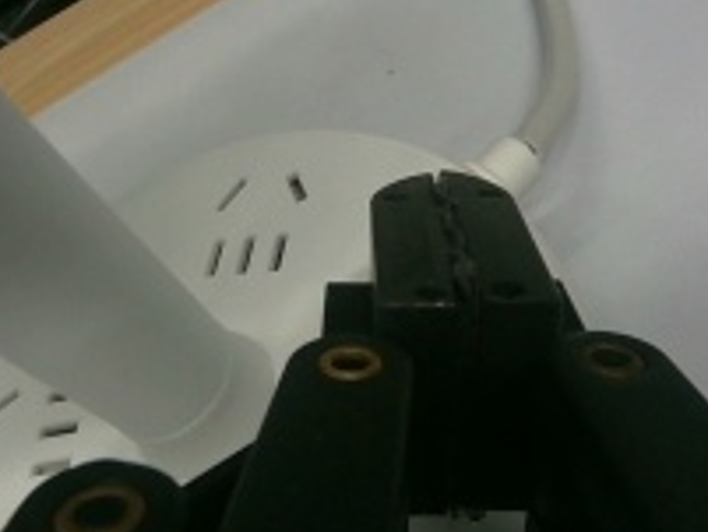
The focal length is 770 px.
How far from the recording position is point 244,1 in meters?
0.236

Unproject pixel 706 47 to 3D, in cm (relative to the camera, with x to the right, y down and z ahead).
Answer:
(7.7, -4.8, 16.3)

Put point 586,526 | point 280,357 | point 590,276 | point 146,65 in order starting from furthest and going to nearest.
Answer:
point 146,65 > point 590,276 > point 280,357 > point 586,526

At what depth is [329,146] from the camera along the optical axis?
5.62 inches

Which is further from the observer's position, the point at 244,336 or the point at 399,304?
the point at 244,336

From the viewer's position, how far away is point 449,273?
0.083 metres

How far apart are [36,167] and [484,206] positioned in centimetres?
5.2

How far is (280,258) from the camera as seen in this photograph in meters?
0.134

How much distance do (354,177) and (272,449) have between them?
0.265ft

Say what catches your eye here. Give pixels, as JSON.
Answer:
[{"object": "cord", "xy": [558, 44]}]

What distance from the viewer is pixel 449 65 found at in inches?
7.41

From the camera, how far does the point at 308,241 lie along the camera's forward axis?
0.132 metres

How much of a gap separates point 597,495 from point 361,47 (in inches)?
6.37

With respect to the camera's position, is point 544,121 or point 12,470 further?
point 544,121

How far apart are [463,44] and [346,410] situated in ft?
0.473

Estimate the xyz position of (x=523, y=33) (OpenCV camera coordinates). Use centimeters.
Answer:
(4.2, -5.7, 18.4)

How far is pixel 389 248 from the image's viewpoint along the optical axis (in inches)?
3.46

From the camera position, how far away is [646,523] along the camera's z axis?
0.054 meters
